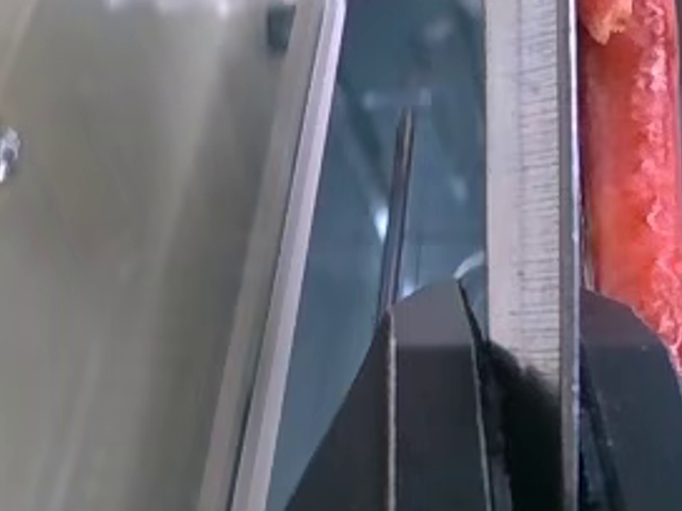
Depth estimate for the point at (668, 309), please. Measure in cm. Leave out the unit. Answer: 10.3
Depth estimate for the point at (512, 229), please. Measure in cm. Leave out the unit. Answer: 7.3
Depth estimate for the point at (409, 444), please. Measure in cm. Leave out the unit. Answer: 6.5
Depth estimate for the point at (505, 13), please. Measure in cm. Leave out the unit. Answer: 7.7
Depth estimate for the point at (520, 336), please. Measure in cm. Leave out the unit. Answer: 7.1
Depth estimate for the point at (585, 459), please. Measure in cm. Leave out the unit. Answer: 6.6
